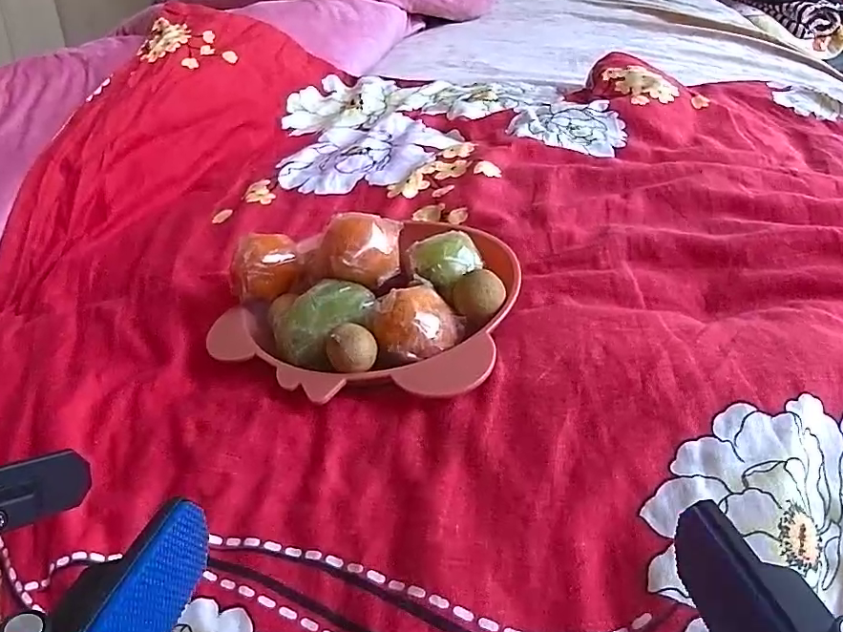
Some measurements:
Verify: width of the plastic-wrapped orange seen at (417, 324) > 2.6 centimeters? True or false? true
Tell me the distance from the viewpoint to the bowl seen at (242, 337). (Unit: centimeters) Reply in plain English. That's 29.7 centimeters.
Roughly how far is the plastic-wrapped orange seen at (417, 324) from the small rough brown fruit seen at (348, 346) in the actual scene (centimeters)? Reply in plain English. roughly 3.2 centimeters
